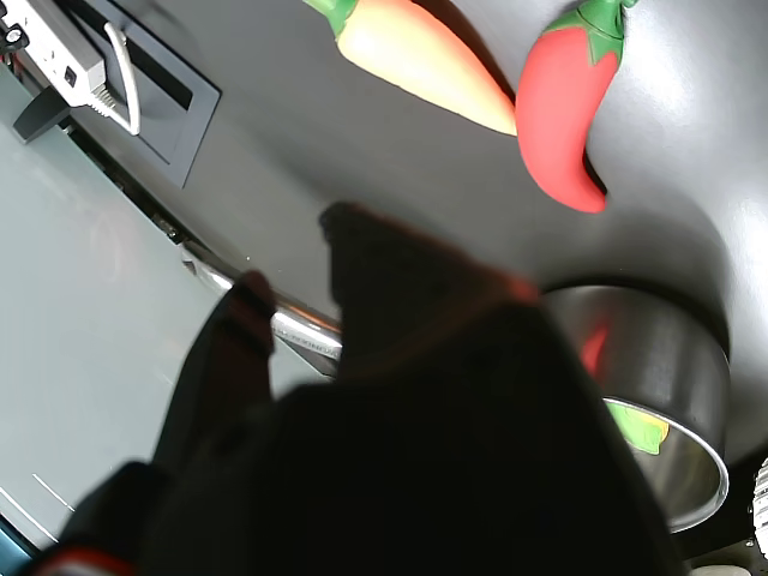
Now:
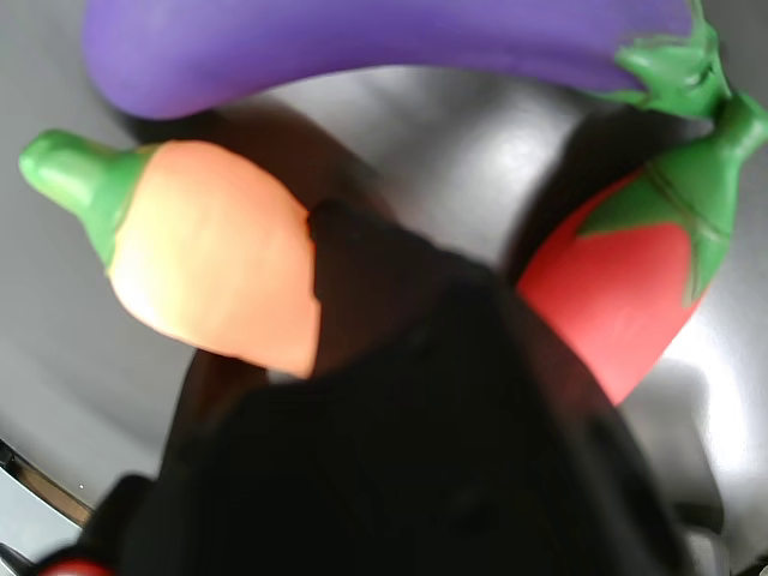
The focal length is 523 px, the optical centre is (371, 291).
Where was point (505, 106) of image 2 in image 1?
out of view
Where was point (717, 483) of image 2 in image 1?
[712, 270]
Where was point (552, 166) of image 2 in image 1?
[550, 0]
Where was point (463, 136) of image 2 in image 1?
out of view
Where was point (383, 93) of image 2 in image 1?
out of view
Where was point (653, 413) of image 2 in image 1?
[640, 167]
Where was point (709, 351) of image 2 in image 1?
[666, 123]
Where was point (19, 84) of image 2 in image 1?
out of view
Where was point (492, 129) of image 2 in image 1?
out of view
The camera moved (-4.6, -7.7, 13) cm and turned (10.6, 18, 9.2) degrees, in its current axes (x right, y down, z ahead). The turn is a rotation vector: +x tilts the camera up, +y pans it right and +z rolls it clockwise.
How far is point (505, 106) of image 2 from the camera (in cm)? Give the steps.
Match in image 1: out of view, so can't triangulate
Depth by eye: about 10.3 cm
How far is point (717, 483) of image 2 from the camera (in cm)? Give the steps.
Match in image 1: (712, 270)
Lens distortion: too large to triangulate
Depth by eye: about 18.4 cm
